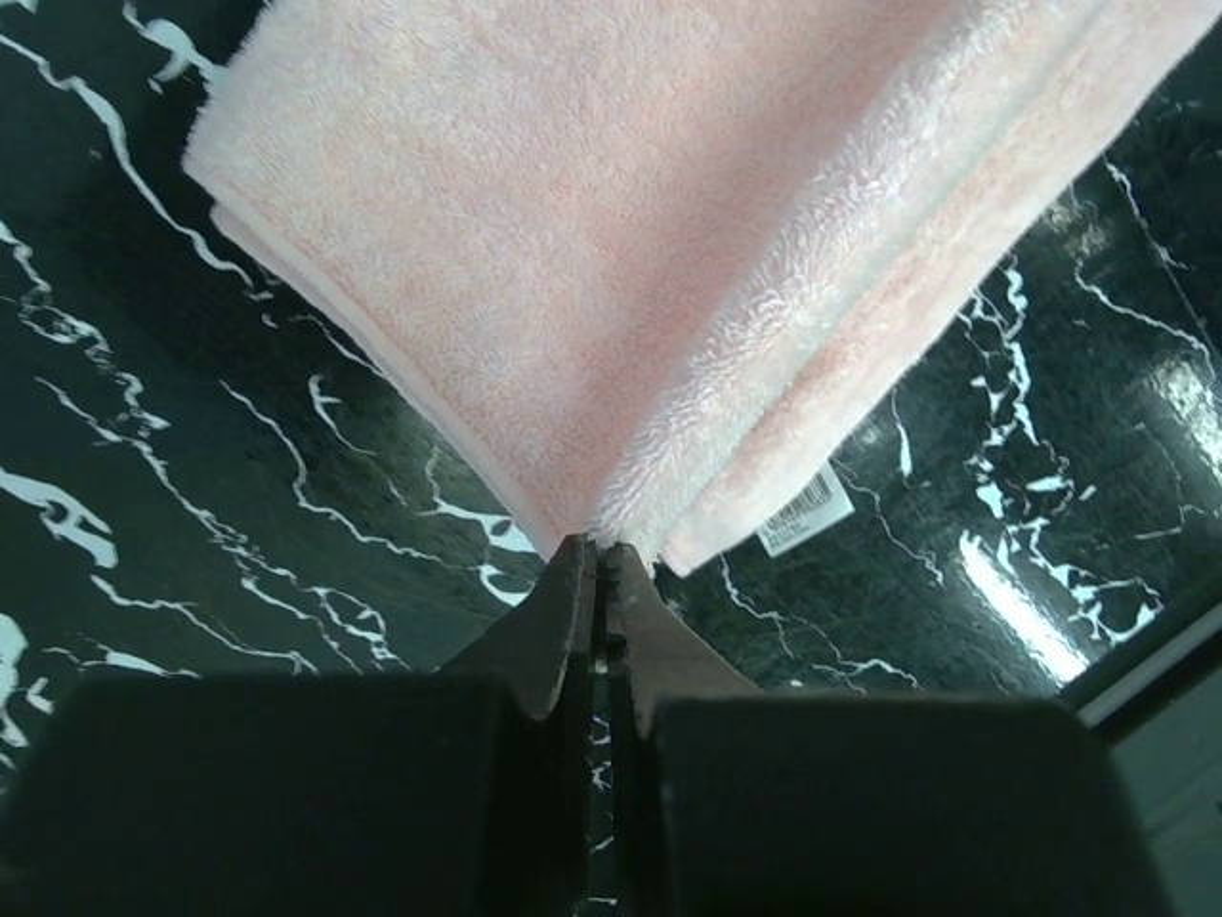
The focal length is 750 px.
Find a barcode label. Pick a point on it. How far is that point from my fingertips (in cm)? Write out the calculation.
Where the fingertips would meet: at (604, 562), depth ~ 14.9 cm
Barcode label: at (821, 505), depth ~ 24.5 cm
Ahead = object depth - fingertip depth = 24.5 - 14.9 = 9.6 cm
Right of the fingertips ~ 7.1 cm
Down from the fingertips ~ -0.6 cm
Distance = sqrt(ahead**2 + right**2 + down**2) = sqrt(9.6**2 + 7.1**2 + (-0.6)**2) = 12.0 cm
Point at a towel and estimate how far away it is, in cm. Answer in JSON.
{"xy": [608, 228], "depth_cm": 17.4}
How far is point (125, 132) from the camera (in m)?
0.19
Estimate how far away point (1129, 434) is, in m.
0.25
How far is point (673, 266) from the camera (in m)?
0.17
